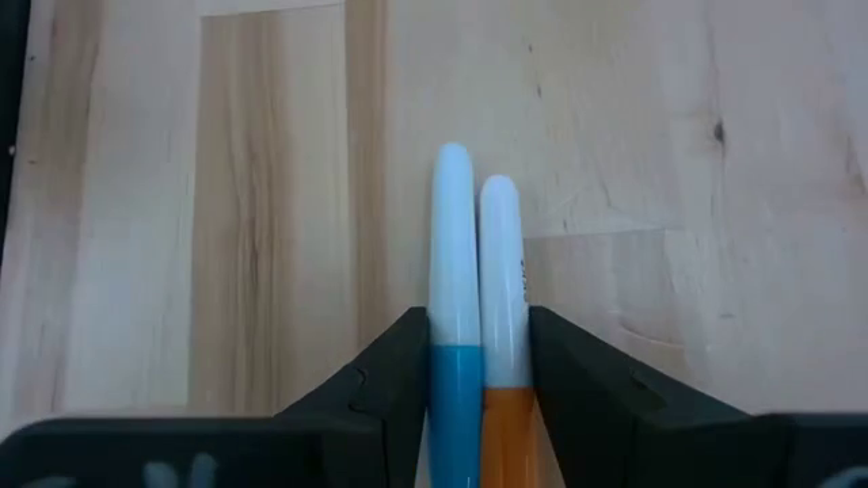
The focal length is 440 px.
Query: In the gripper frame, how far must I translate up or down so I'm aligned with the orange barrel at (505, 408)?
Result: 0.8 centimeters down
Query: How far is the blue barrel at (457, 380) laterally from where the fingertips are?
Result: 0.6 centimeters left
Query: The gripper needs to line up with the orange barrel at (505, 408); what side-to-side move does that take?
Result: 0.4 centimeters right
